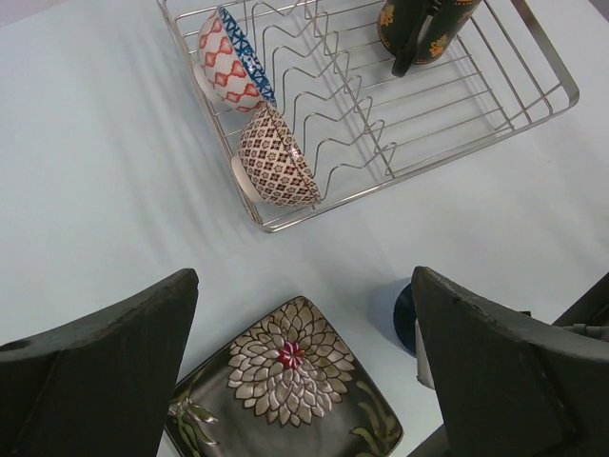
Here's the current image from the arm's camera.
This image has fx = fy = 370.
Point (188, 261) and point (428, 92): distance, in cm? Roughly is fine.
39 centimeters
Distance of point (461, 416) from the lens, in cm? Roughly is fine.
10 centimeters
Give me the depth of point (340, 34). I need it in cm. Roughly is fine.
52 centimeters
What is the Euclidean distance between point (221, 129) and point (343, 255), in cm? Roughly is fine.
22 centimeters
